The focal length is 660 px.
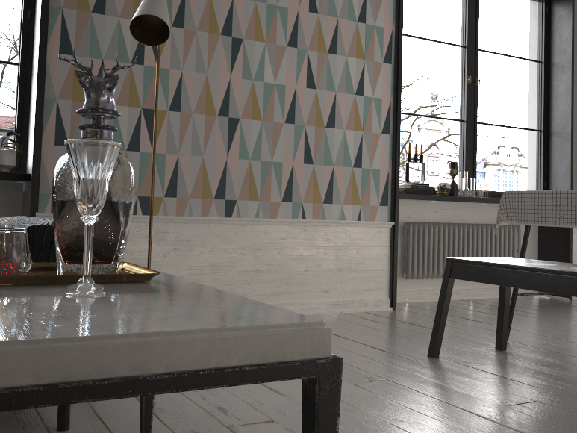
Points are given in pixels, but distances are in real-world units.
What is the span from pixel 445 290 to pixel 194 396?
1259 mm

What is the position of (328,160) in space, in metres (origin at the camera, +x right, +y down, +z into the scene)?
(0.26, -0.37, 4.27)

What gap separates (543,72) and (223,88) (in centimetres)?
305

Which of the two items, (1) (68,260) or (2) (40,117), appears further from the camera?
(2) (40,117)

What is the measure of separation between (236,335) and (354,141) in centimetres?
370

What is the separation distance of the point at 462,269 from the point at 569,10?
349 cm

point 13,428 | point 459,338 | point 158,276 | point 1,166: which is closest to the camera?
point 158,276

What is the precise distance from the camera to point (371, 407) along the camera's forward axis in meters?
2.23

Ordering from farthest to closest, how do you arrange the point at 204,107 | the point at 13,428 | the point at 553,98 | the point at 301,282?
the point at 553,98, the point at 301,282, the point at 204,107, the point at 13,428

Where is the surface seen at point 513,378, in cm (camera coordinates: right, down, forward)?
(91, 65, 269)

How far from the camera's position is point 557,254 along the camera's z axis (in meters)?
5.44

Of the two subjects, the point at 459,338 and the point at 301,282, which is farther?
the point at 301,282

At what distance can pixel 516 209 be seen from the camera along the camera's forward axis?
3.37 metres

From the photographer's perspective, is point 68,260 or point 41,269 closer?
point 68,260

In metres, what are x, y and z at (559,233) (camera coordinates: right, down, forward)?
(2.24, 0.14, 5.43)

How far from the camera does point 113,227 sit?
46.5 inches

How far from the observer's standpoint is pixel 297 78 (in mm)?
4143

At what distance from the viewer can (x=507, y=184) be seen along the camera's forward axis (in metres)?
48.0

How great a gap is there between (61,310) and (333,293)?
11.6 feet

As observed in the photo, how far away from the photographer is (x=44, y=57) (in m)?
3.40

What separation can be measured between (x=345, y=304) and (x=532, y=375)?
5.62 feet

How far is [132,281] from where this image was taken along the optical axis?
117 centimetres

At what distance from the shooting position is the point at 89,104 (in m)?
1.21
